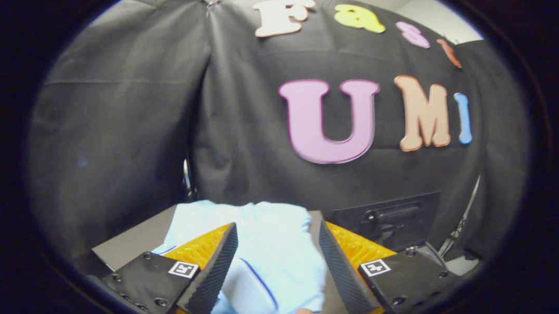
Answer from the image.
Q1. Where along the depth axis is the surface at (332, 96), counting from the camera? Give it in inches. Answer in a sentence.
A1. The camera is separated from the surface at (332, 96) by 20.0 inches.

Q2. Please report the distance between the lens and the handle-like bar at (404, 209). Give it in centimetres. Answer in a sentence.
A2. From the lens, the handle-like bar at (404, 209) is about 32.6 centimetres away.

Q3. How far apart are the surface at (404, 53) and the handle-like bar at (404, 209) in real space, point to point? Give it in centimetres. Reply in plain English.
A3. Straight-line distance, the surface at (404, 53) to the handle-like bar at (404, 209): 70.6 centimetres.

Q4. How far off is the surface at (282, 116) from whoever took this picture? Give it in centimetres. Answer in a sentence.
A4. The range from the camera to the surface at (282, 116) is 54.5 centimetres.

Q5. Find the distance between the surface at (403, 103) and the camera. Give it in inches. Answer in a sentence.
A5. Measured from the camera, the surface at (403, 103) is 18.4 inches away.

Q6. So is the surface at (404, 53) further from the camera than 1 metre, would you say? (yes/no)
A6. no

